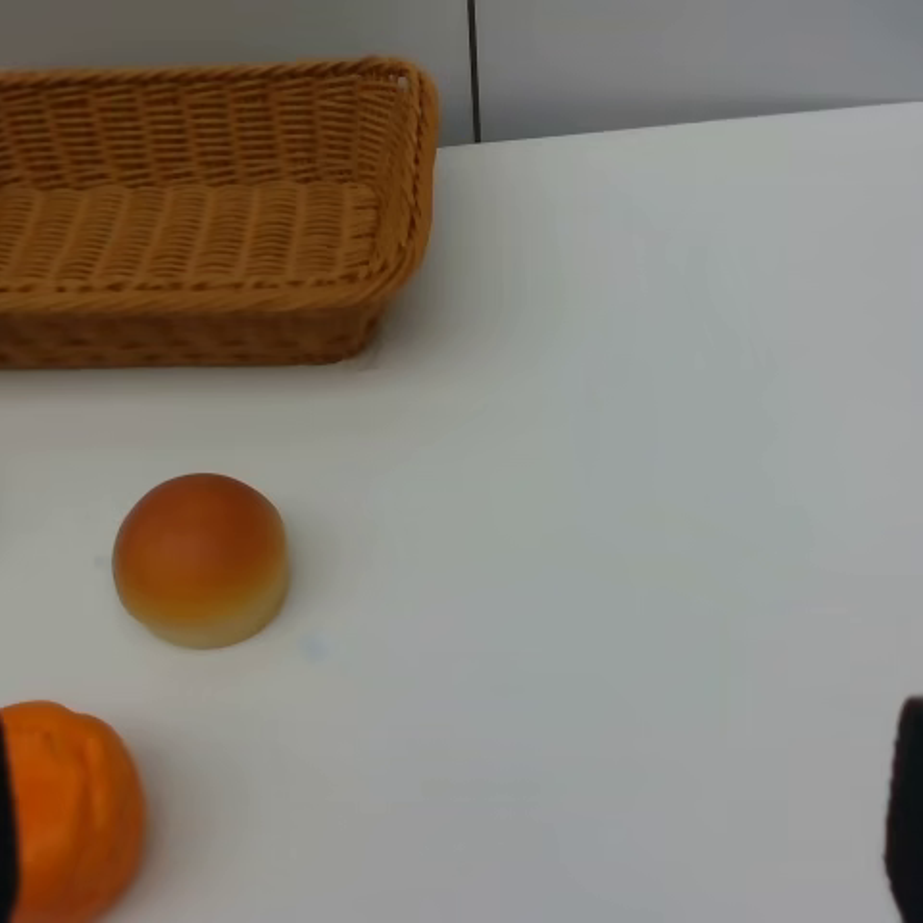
* **depth reading for the tan basket at column 114, row 325:** 531 millimetres
* **TCP lateral offset to the tan basket at column 114, row 325:** 130 millimetres left
